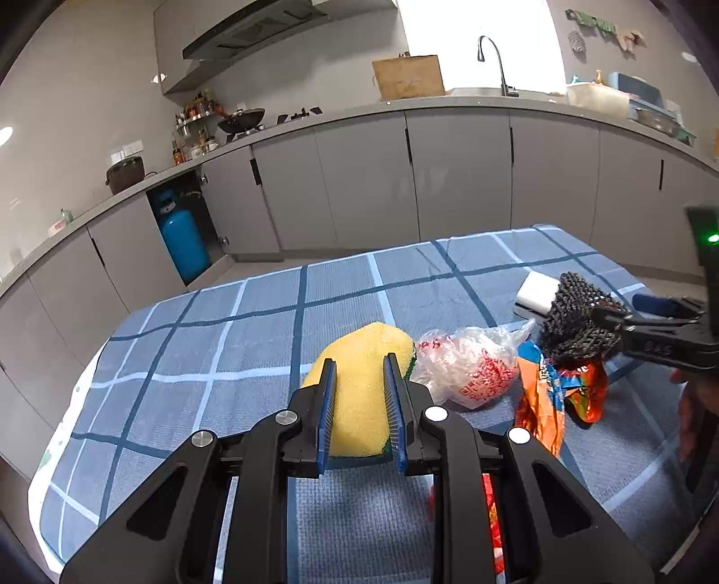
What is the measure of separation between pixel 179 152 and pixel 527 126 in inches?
87.82

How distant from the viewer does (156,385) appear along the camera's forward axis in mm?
265

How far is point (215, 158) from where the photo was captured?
1.324 meters

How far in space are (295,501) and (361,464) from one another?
5.7 centimetres

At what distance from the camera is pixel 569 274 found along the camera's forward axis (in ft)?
0.755

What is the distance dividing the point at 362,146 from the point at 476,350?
1.125m

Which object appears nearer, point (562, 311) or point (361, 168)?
point (562, 311)

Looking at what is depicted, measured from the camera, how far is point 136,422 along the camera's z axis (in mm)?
217

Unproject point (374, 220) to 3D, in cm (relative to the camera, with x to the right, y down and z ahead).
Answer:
(8.5, -35.3, 128.2)

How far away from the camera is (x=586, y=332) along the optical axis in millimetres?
192

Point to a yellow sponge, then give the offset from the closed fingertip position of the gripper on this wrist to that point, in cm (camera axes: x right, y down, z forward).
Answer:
(360,360), offset (0.2, -0.6, -0.9)

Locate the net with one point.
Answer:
(575, 319)

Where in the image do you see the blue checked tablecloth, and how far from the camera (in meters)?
[225, 360], 0.293 meters

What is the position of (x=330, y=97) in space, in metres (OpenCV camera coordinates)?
(-0.167, -1.251, 1.430)

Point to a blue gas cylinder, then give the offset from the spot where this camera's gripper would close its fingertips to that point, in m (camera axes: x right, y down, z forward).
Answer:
(182, 241), offset (-1.074, -0.368, 1.322)

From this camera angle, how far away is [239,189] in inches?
55.40

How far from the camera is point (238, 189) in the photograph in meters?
1.409

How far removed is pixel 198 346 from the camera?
32.1cm

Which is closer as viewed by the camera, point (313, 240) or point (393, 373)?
point (393, 373)

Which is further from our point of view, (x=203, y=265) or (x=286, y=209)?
(x=203, y=265)

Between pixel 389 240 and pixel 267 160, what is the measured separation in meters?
0.756
